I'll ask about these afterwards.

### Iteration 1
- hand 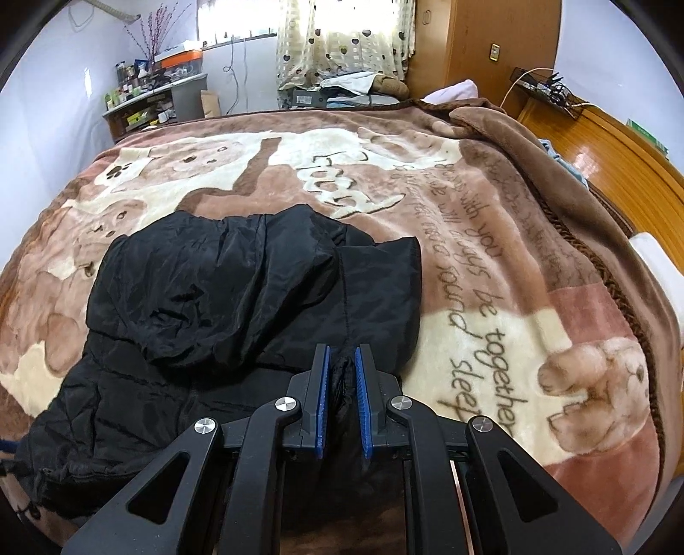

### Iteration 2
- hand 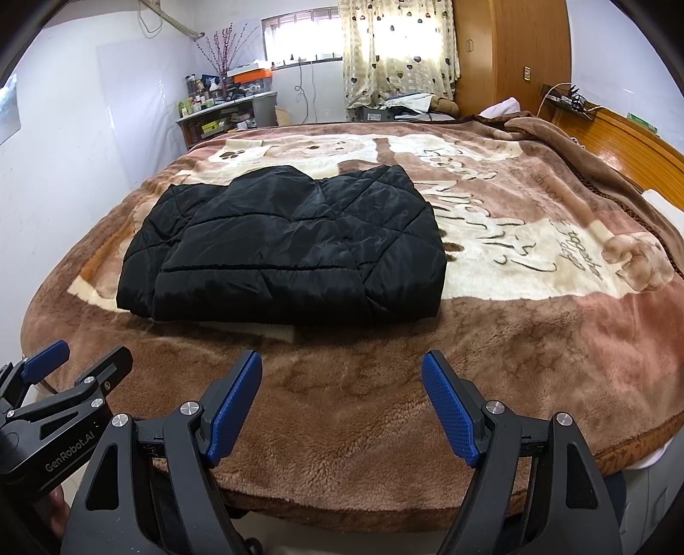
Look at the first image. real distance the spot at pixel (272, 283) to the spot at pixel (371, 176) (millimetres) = 419
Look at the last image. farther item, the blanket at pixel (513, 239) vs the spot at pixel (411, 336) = blanket at pixel (513, 239)
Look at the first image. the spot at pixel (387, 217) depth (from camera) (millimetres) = 470
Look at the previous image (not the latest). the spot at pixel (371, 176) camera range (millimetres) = 571
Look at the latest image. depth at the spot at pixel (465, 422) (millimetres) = 70
